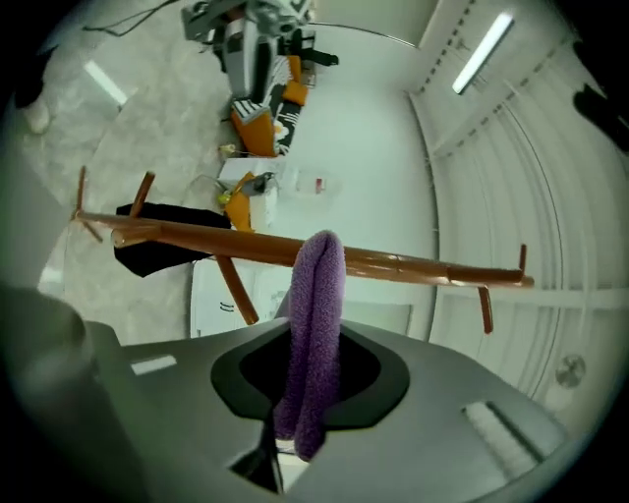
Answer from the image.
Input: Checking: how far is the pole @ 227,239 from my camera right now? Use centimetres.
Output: 15.0
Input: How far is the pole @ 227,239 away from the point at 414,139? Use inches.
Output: 113.2
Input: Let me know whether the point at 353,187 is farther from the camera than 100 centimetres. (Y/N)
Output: Y.
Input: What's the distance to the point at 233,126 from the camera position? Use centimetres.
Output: 124.7
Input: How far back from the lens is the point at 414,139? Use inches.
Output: 70.1
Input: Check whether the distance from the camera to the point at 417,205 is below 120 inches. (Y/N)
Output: Y.
